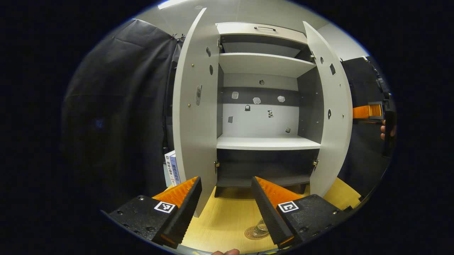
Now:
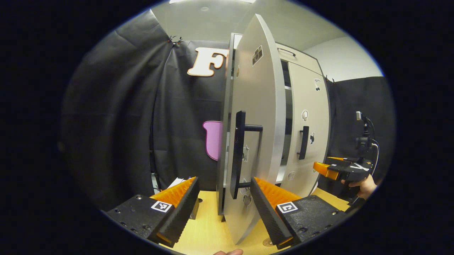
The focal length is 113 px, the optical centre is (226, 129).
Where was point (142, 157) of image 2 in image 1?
[155, 131]
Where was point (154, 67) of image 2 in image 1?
[163, 60]
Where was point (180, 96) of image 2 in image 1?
hidden
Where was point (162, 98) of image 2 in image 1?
[172, 83]
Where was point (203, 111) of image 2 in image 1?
hidden
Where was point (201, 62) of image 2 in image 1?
hidden
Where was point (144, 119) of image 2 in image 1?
[158, 100]
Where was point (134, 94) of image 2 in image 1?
[148, 80]
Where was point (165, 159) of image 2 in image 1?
hidden
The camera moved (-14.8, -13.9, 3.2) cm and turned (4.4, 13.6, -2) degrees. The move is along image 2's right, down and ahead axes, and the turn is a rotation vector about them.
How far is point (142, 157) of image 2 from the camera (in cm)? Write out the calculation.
Same point in image 1: (155, 131)
Lens distortion: too large to triangulate
Depth by eye ≈ 49.3 cm
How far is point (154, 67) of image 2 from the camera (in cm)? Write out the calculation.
Same point in image 1: (163, 60)
Lens distortion: too large to triangulate
Depth by eye ≈ 47.7 cm
